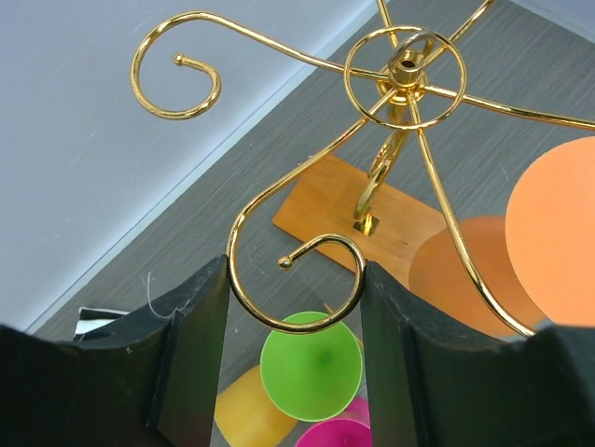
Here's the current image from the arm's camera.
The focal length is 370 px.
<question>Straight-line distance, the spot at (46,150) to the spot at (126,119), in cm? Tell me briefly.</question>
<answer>I'd say 9.1 cm.</answer>
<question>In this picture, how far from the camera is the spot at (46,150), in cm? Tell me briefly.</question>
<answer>Estimated at 38.6 cm.</answer>
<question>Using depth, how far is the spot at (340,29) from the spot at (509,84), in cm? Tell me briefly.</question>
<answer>Close to 27.1 cm.</answer>
